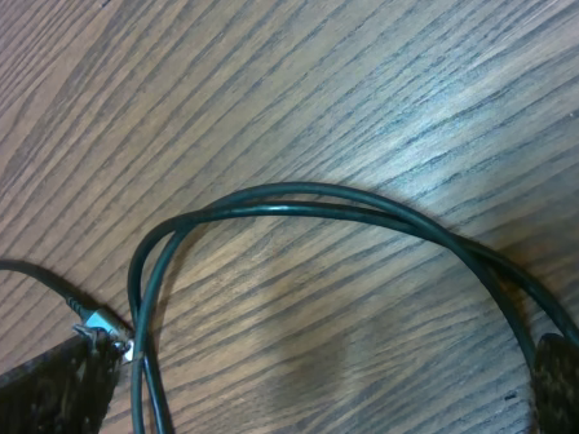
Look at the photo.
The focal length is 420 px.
The along-axis distance from the fingertips to the silvery plug at (97, 320) works out to seven centimetres.
The TCP must translate sideways to align with the silvery plug at (97, 320), by eleven centimetres left.
